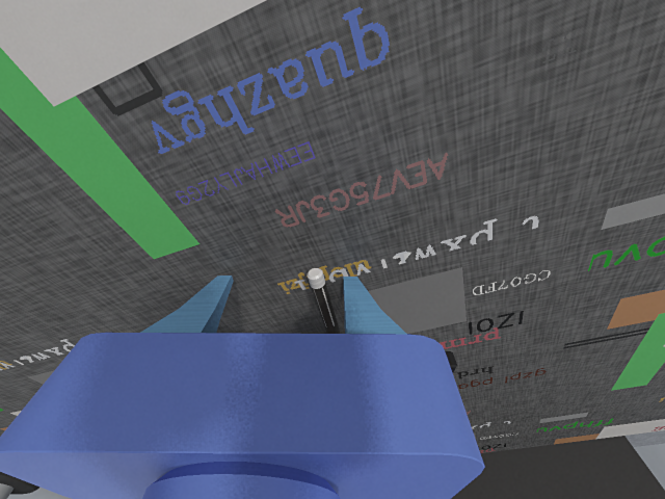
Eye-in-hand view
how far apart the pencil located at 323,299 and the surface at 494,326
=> Around 0.117 meters, point to point.
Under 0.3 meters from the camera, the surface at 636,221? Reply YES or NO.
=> YES
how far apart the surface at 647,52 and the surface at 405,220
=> Straight line: 0.092 meters.
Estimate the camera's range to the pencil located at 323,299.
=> About 0.148 meters.
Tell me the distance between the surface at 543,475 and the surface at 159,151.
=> Looks like 0.663 meters.
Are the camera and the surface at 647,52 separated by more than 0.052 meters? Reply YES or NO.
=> YES
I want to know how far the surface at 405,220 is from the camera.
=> 0.127 meters, roughly.
